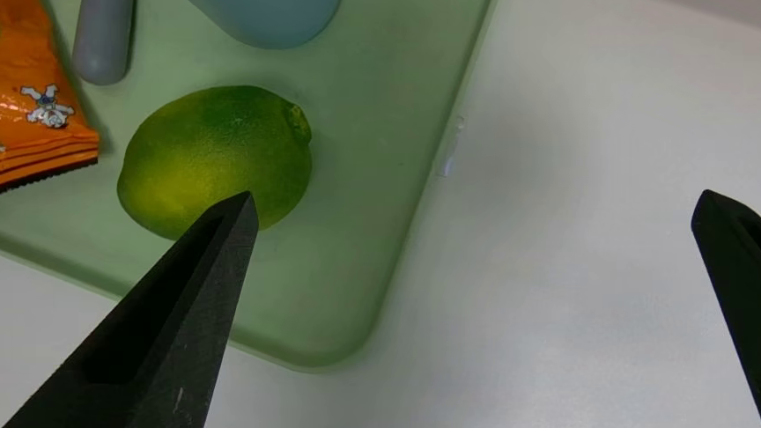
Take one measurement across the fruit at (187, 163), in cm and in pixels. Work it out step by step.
Physical span ~ 7.9 cm
Edges: (120, 171), (310, 149)
Span in the image = sqrt((310 - 120)**2 + (171 - 149)**2) = 191 px
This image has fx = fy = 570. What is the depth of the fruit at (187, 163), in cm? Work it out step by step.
Distance from the camera = focal length * physical span / span in the image = 570 * 7.9 / 191 = 23.6 cm
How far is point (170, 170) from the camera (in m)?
0.227
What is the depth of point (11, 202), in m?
0.295
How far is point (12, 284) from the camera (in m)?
0.294
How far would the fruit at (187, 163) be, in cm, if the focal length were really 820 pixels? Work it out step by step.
Distance from the camera = focal length * physical span / span in the image = 820 * 7.9 / 191 = 33.9 cm
